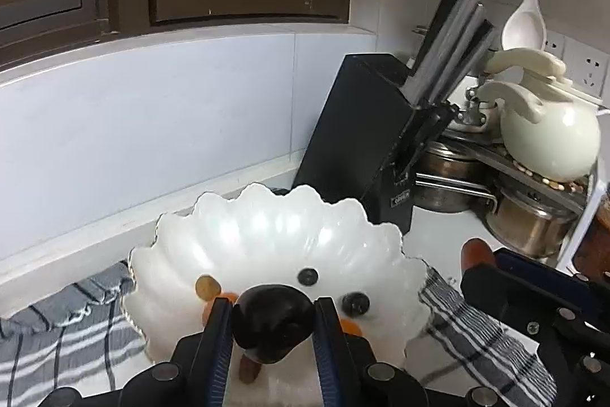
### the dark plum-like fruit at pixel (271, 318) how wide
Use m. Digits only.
0.028

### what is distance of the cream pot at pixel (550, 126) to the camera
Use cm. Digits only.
30.7

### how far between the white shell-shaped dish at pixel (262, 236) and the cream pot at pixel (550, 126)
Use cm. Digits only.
38.6

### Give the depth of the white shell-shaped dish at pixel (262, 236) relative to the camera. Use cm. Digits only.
41.6

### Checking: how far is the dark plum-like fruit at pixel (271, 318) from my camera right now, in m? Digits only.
0.108

